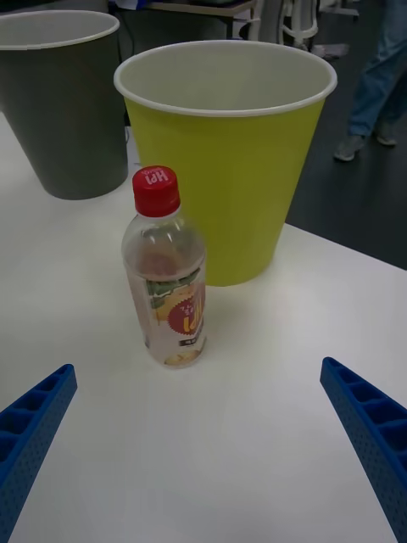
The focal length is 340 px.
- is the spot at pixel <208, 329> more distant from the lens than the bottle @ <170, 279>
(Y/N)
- Y.
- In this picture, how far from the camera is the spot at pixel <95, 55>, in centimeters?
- Around 42.5 cm.
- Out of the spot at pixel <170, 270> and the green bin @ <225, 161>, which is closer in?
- The spot at pixel <170, 270> is closer.
